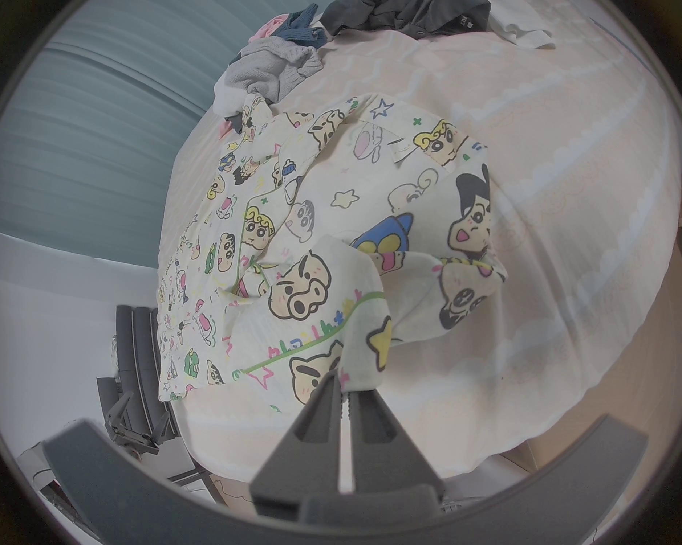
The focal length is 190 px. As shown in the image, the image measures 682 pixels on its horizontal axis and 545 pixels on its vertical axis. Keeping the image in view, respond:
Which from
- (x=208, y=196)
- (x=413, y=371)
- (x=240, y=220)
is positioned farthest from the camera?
(x=208, y=196)

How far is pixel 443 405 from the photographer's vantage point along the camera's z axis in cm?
9.6

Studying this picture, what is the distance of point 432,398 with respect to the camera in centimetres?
9.9

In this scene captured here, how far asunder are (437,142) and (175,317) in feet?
1.669

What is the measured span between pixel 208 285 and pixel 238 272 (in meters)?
0.104

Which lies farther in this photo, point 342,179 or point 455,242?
point 342,179

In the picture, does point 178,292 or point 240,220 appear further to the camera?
point 178,292

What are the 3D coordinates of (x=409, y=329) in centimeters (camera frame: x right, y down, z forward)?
(3.4, 2.8, 8.7)

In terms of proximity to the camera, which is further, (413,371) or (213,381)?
(213,381)

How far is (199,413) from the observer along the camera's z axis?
21.7 centimetres

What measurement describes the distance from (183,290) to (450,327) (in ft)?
1.456

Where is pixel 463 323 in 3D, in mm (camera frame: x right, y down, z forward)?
(74, 30, 99)

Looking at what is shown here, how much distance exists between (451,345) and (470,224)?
71 millimetres

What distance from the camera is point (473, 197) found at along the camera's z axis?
8.3cm

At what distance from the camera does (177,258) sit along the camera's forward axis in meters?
0.339

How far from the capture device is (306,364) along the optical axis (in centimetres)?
10.0

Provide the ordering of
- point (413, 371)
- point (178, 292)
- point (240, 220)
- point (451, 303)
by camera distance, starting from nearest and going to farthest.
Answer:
point (451, 303), point (413, 371), point (240, 220), point (178, 292)

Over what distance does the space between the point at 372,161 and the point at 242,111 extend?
13.23 inches

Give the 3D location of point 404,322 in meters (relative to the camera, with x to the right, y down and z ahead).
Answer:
(0.031, 0.024, 0.088)

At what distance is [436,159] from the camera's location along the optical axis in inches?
4.41

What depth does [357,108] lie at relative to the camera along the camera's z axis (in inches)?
5.78

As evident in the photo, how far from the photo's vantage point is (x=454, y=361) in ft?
0.320

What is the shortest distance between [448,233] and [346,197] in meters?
0.091
